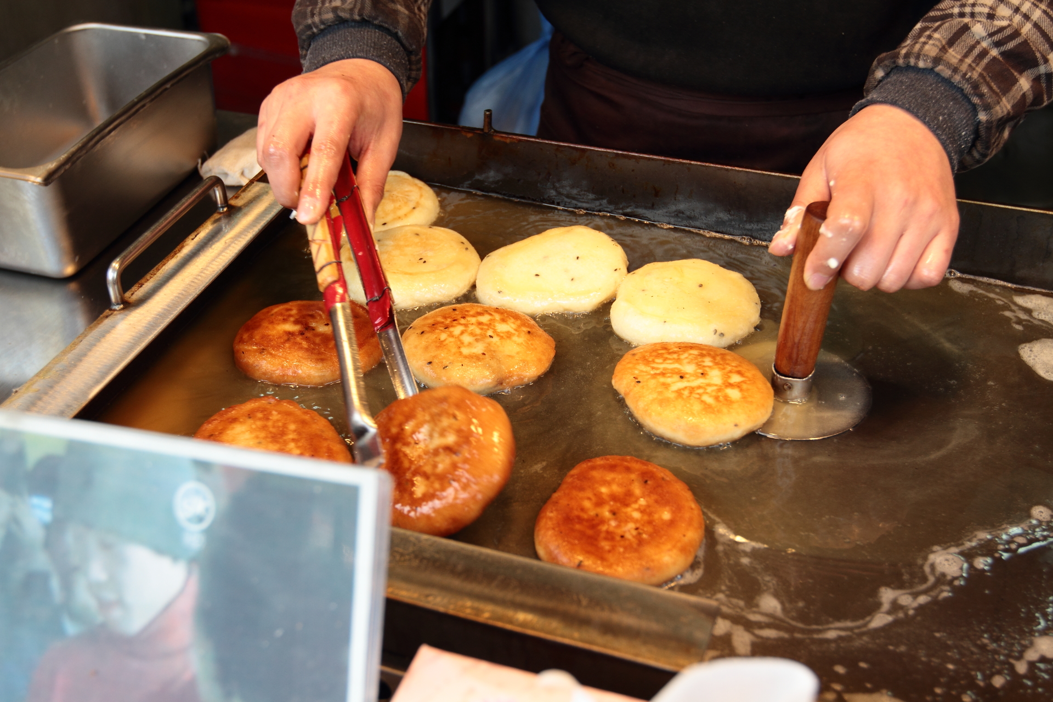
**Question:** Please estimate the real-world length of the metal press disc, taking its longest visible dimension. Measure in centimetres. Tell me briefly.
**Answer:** Roughly 9.2 centimetres at its longest.

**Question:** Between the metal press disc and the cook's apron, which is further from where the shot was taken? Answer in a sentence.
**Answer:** The cook's apron is further.

